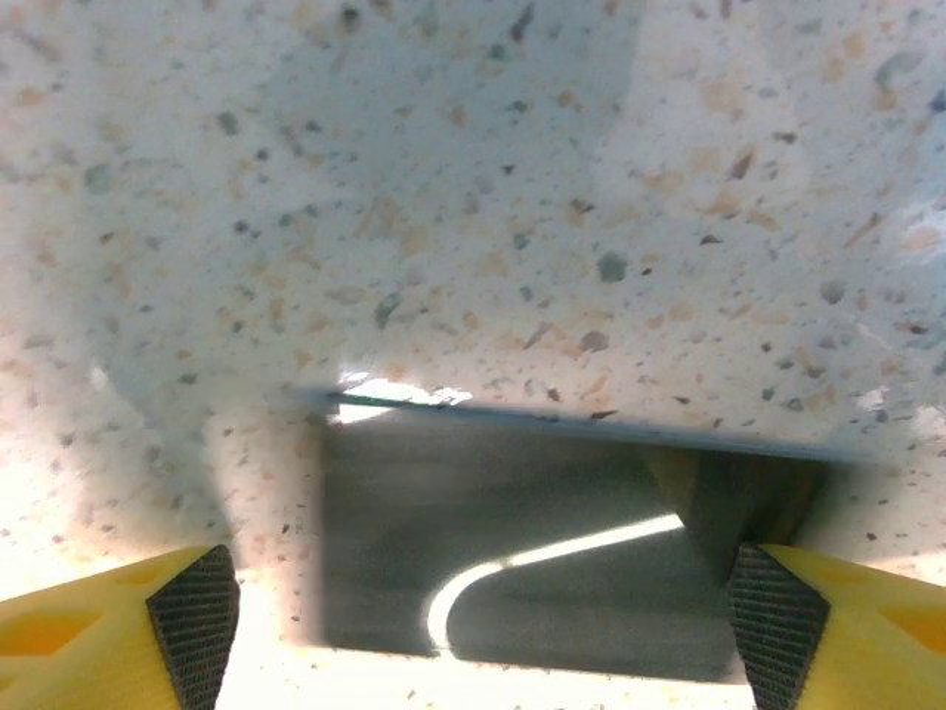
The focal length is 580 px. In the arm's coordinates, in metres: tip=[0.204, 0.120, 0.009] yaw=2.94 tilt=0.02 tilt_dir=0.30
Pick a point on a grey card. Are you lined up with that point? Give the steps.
Grey card: at (503, 570)
Going straight down, the gripper lands at: (483, 561)
Error right in the picture ≈ 0.003 m
Error up in the picture ≈ -0.001 m
Picture right, in the arm's axes = (cos(yaw), sin(yaw)) = (cos(2.94), sin(2.94)) = (-0.980, 0.200)
Picture up, in the arm's axes = (-sin(yaw), cos(yaw)) = (-0.200, -0.980)
Move = error right · picture right + error up · picture up = 0.003 · (-0.980, 0.200) + (-0.001) · (-0.200, -0.980) = (-0.003, 0.002) m
Target = tip + move = (0.204, 0.120) + (-0.003, 0.002) = (0.201, 0.122) m
Distance to move = √((-0.003)² + 0.002²) = 0.004 m
Lined up (within 0.02 m)? 0.004 < 0.02, so yes
